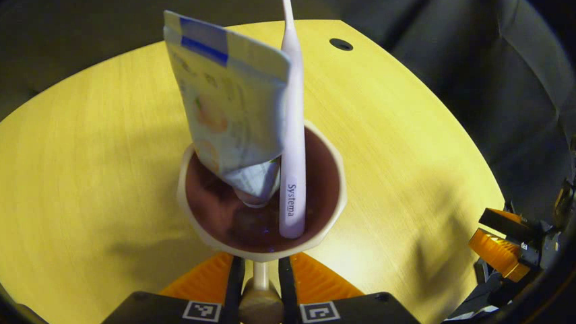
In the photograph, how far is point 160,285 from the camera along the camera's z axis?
132 millimetres

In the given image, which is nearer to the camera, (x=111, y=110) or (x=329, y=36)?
(x=111, y=110)

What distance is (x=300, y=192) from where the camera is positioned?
94 millimetres

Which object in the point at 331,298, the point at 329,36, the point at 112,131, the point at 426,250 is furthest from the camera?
the point at 329,36

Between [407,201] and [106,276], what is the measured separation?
327 millimetres

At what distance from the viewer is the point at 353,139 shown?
0.242 meters

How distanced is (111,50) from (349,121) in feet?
1.262

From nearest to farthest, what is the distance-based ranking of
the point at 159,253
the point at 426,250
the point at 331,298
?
the point at 331,298
the point at 159,253
the point at 426,250

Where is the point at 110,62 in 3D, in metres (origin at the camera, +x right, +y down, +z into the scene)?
(-0.270, -0.175, 0.214)

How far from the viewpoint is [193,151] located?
9.4 centimetres

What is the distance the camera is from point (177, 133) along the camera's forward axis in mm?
197

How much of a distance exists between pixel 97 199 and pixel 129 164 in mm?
55

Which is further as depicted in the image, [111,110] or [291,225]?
[111,110]

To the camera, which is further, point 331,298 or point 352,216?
point 352,216

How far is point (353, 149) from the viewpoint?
0.773ft

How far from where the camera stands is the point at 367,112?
0.268 meters

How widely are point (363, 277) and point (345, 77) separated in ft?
0.965

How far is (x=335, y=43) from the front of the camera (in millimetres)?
333

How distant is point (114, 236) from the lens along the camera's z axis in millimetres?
137

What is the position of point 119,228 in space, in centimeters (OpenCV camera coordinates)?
(-14.8, 7.1, 14.2)

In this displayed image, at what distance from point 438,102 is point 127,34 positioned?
1.859 feet

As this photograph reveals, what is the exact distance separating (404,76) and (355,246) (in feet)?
1.152

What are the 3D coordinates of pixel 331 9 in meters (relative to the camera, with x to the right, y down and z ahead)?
(0.107, -0.366, 0.348)
